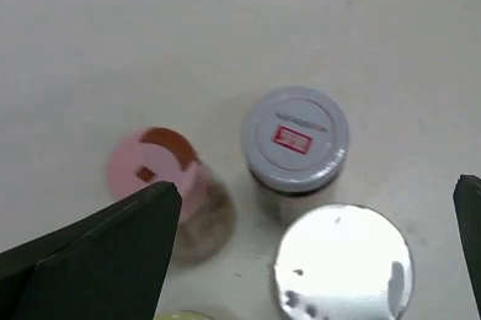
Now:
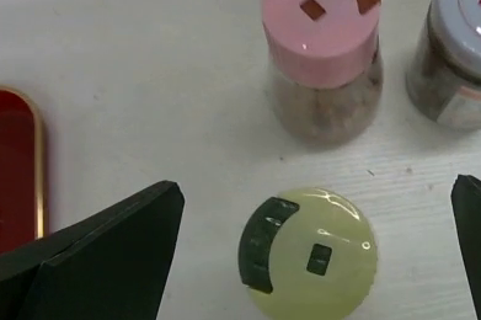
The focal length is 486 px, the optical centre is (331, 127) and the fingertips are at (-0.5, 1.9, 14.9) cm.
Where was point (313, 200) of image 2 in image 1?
out of view
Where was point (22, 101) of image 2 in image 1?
out of view
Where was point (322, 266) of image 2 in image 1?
out of view
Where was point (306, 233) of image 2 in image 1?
out of view
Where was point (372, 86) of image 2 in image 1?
[218, 209]
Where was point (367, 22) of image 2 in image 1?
[188, 176]
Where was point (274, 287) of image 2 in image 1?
out of view
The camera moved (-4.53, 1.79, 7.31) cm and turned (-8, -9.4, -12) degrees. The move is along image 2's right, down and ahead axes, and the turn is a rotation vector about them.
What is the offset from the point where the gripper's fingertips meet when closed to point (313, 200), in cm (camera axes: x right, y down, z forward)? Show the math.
In image 1: out of view, so can't triangulate
Depth ≈ 16.4 cm
Right of the camera = (x - centre x) · depth / focal length = (313 - 331) · 16.4 / 486 = -0.6 cm
Down from the camera = (y - centre y) · depth / focal length = (200 - 127) · 16.4 / 486 = 2.5 cm
Offset = (right, down, depth) - fingertips = (-0.6, 2.5, 16.4) - (-0.5, 1.9, 14.9) = (-0.1, 0.6, 1.5) cm
Between the fingers? maybe
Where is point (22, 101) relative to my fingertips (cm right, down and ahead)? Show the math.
In image 1: out of view, so can't triangulate
Depth ≈ 26.9 cm
Right of the camera ≈ -17.4 cm
Down from the camera ≈ -1.5 cm
Offset = (right, down, depth) - fingertips = (-17.4, -1.5, 26.9) - (-0.5, 1.9, 14.9) = (-16.9, -3.4, 12.0) cm
Between the fingers? no
